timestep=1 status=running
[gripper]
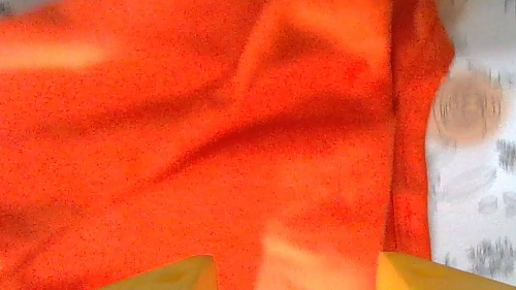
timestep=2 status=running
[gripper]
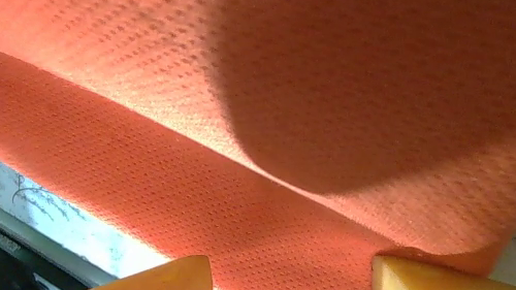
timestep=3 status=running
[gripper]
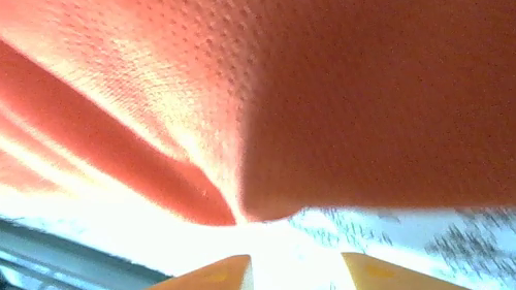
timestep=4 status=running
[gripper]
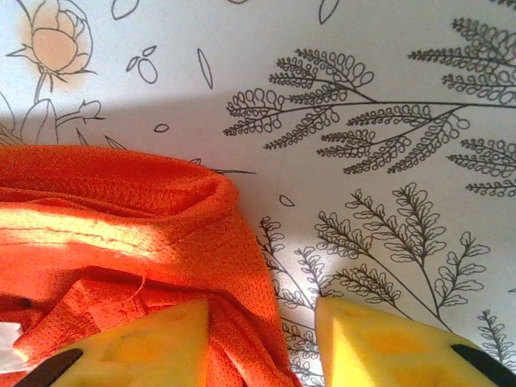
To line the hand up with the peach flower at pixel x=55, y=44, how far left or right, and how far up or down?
2.0 in to the left, 2.9 in up
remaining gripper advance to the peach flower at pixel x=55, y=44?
approximately 0.6 in
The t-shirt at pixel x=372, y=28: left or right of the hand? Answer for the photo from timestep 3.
right
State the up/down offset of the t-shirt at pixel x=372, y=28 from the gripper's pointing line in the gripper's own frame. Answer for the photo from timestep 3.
2.2 in up
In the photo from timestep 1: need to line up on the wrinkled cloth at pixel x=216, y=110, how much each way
1.1 in to the left, 0.5 in up
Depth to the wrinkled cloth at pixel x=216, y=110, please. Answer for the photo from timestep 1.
approximately 5.8 in
